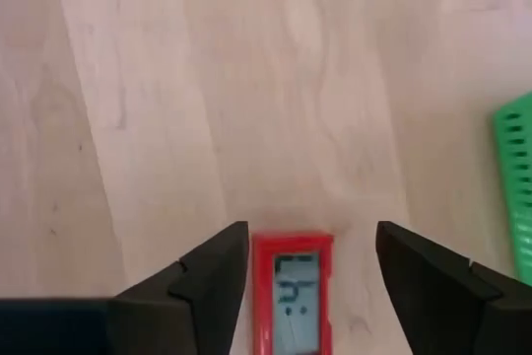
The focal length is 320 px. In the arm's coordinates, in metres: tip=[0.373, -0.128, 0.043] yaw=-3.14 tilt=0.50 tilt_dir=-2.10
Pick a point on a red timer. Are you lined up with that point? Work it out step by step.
Red timer: at (292, 254)
Where the gripper would land: (279, 223)
Error right in the image ≈ 0.004 m
Error up in the image ≈ -0.014 m
Image right, in the arm's axes = (cos(yaw), sin(yaw)) = (cos(-3.14), sin(-3.14)) = (-1.000, -0.002)
Image up, in the arm's axes = (-sin(yaw), cos(yaw)) = (0.002, -1.000)
Move = error right · image right + error up · image up = 0.004 · (-1.000, -0.002) + (-0.014) · (0.002, -1.000) = (-0.004, 0.014) m
New position = tip + move = (0.373, -0.128) + (-0.004, 0.014) = (0.369, -0.114) m
Distance to move = √((-0.004)² + 0.014²) = 0.015 m
Lined up (within 0.02 m)? 0.015 < 0.02, so yes
